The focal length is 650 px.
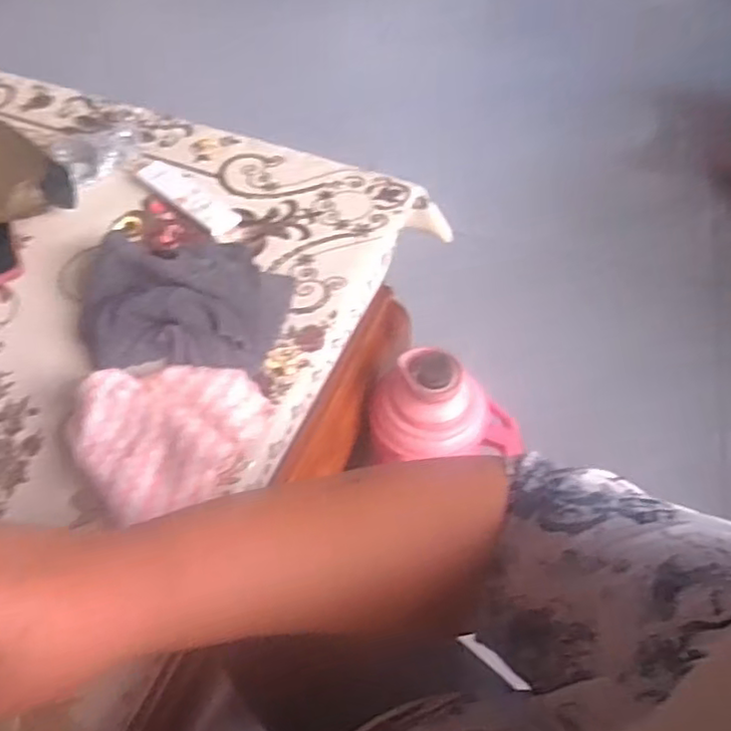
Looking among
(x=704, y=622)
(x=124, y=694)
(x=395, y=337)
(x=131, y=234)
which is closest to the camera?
(x=704, y=622)

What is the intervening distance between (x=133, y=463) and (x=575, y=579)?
354 millimetres

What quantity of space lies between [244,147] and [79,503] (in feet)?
1.551

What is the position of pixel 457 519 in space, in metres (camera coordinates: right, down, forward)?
(0.048, 0.080, 0.342)

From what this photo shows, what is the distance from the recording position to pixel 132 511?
1.617 ft

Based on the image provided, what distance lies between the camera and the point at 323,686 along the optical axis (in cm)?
55.9

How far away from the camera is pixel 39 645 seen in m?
0.249

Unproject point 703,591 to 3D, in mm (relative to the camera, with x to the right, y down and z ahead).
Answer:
(119, 80, 230)

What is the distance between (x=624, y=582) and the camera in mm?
254

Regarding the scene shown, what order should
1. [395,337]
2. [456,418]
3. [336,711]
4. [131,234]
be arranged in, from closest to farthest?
[336,711] < [131,234] < [456,418] < [395,337]

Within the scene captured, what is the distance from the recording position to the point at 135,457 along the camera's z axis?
1.675 ft

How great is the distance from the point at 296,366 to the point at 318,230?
0.185 metres

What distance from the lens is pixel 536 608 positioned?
0.292 m

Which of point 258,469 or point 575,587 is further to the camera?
point 258,469

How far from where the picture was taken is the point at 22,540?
0.262 m

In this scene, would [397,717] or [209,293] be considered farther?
[209,293]

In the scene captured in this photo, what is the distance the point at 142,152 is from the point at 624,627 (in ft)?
2.434

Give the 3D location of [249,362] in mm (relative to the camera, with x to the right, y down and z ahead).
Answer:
(-105, -2, 593)

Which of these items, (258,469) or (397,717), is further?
(258,469)

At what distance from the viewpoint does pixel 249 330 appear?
1.982ft

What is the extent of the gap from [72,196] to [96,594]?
53.9cm

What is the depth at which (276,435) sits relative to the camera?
0.572 metres

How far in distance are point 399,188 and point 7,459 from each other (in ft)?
1.589
